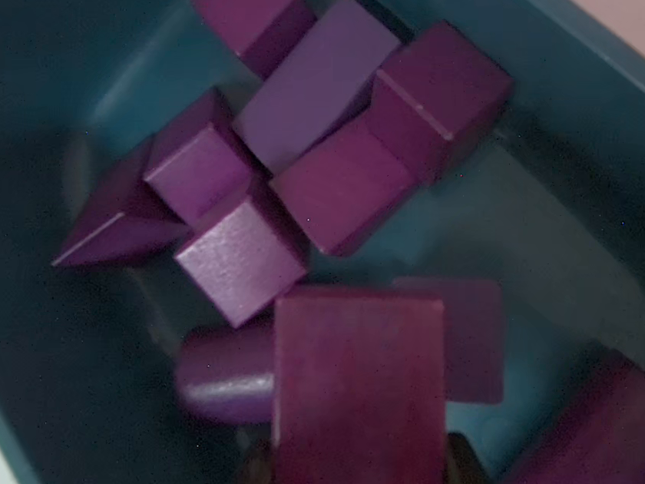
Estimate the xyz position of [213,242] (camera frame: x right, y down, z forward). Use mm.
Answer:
(-33, -1, 161)

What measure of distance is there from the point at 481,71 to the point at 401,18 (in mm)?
44

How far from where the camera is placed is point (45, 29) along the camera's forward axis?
0.19 m

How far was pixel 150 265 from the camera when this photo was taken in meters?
0.21

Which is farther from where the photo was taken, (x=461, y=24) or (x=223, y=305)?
(x=223, y=305)

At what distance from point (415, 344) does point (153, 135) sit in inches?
5.92

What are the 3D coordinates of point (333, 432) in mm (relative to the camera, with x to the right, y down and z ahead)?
(2, 28, 89)

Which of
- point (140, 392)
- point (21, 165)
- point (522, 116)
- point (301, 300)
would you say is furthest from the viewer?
point (21, 165)

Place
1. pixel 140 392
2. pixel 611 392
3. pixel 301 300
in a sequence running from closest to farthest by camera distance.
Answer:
pixel 301 300
pixel 611 392
pixel 140 392

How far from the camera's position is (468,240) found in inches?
6.79

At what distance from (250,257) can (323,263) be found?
34mm

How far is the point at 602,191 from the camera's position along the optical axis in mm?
149

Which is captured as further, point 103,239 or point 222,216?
point 103,239

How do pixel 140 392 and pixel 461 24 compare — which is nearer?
pixel 461 24

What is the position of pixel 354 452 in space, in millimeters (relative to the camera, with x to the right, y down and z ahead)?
(5, 31, 89)

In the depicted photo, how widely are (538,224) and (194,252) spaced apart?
4.33 inches

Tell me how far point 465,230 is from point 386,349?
0.09m

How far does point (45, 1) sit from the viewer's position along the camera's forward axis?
18.1 centimetres

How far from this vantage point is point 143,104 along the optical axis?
21.5 cm

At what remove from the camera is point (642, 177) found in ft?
0.41

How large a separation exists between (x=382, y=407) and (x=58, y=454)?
0.323ft

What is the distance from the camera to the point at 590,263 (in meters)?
0.16

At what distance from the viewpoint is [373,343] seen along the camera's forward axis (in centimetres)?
8.9
